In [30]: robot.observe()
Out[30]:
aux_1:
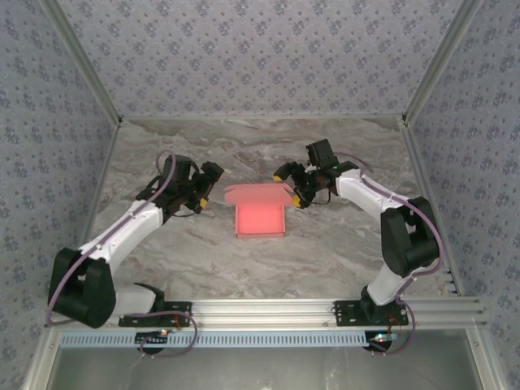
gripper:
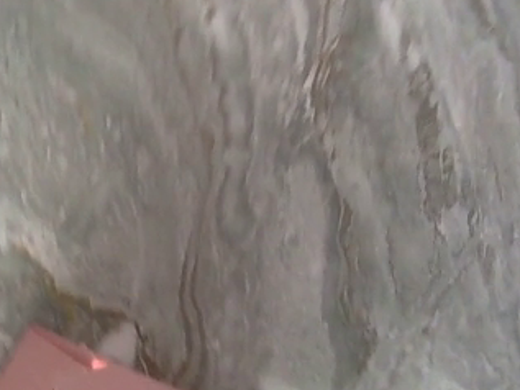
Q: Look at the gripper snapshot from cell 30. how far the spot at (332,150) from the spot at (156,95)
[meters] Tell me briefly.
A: That's roughly 0.121 m.
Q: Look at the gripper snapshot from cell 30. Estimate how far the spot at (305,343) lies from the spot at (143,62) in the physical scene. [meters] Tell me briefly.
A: That's roughly 0.190 m.
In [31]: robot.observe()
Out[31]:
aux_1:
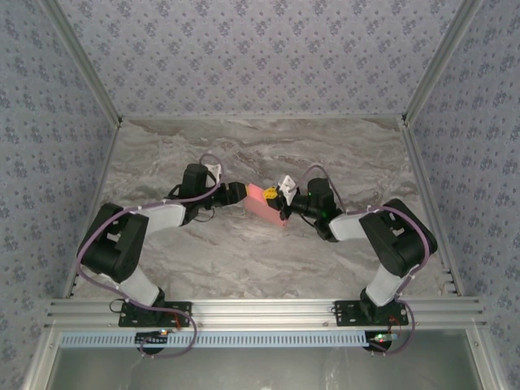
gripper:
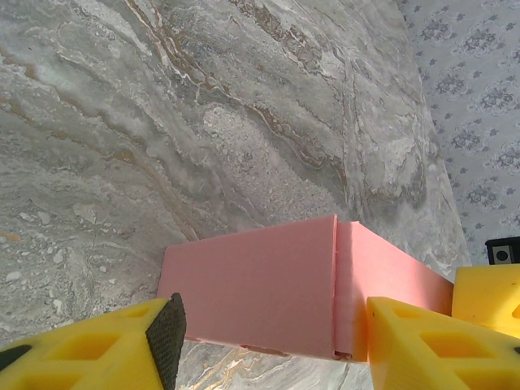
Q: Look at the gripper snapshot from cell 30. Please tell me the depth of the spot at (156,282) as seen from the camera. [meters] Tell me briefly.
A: About 0.264 m from the camera.
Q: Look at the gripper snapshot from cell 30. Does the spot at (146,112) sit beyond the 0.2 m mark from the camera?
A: yes
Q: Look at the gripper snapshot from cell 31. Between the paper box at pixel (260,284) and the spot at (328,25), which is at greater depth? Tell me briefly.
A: That's the spot at (328,25).
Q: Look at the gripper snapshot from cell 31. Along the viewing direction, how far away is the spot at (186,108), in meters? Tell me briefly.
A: The depth is 0.191 m.
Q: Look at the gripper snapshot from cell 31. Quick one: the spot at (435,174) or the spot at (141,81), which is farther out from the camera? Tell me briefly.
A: My answer is the spot at (435,174).
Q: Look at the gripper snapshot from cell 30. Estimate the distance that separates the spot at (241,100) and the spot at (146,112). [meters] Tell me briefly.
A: Best guess: 0.051 m.
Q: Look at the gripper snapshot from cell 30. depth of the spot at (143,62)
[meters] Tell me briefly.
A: I'd estimate 0.236 m.
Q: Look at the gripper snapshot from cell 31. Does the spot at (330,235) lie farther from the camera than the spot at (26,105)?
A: no
